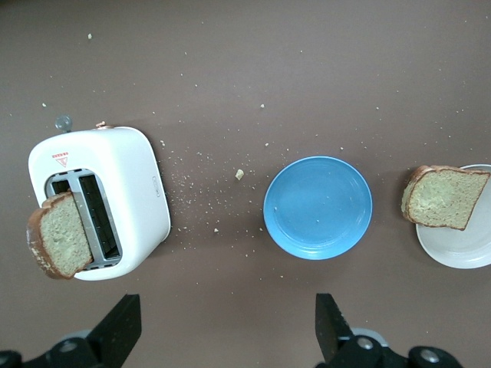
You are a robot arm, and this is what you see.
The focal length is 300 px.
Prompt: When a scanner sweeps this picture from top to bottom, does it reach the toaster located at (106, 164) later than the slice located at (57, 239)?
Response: no

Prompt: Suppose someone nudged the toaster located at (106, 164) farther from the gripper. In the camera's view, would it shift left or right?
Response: left

